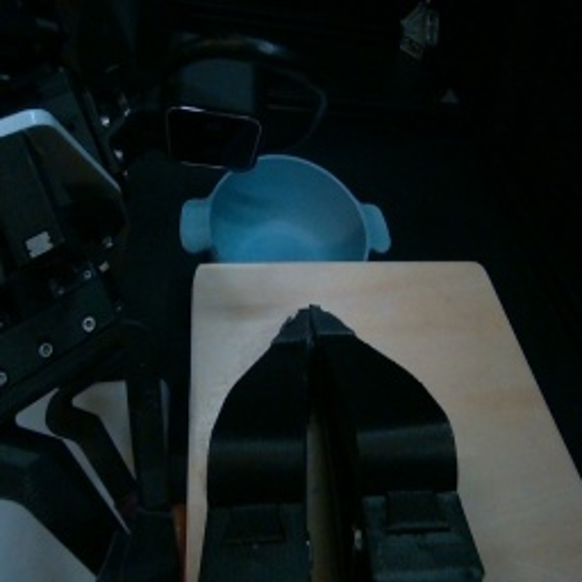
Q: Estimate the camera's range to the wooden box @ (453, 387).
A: about 14.8 centimeters
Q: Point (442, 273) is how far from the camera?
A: about 17.6 centimeters
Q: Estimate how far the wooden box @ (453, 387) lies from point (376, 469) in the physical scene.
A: about 9.2 centimeters
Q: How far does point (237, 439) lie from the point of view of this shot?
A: about 7.4 centimeters
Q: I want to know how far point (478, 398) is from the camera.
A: about 14.7 centimeters
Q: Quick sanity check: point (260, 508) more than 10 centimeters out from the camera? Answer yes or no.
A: no
